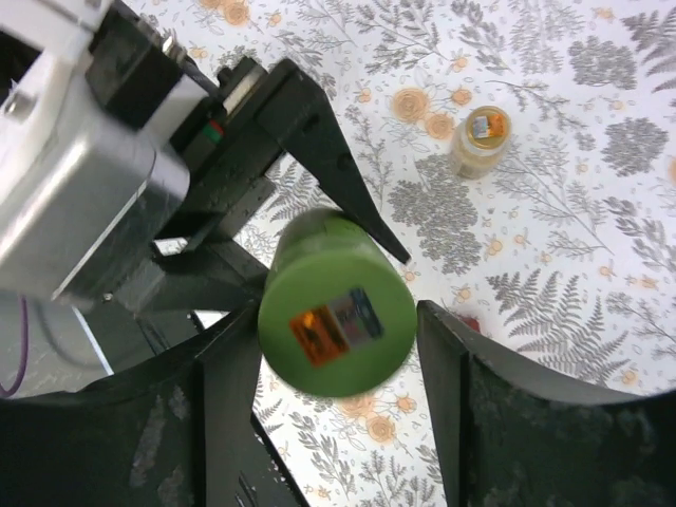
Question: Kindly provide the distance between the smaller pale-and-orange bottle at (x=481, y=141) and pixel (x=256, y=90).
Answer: 267 mm

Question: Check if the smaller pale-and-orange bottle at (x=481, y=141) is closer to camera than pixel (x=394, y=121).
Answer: yes

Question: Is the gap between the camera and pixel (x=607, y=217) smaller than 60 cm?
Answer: yes

